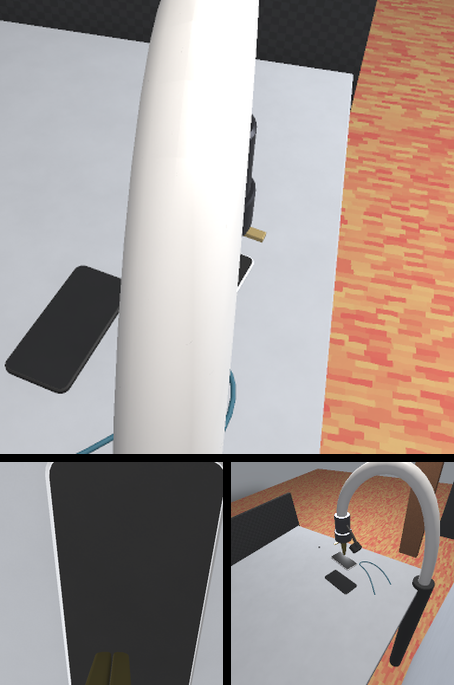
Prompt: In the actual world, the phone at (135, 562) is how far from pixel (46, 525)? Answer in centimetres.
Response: about 4.3 cm

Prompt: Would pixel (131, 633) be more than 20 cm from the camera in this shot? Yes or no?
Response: no

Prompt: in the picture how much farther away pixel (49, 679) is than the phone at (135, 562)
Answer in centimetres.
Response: about 5.5 cm

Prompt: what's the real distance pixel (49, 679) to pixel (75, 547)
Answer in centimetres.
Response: about 9.8 cm

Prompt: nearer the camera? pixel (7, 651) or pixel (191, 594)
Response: pixel (191, 594)

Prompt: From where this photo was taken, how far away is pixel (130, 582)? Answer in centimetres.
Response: about 14.1 cm

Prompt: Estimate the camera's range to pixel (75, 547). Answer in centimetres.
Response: about 13.4 cm

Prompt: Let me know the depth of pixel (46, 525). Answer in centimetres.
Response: about 13.9 cm

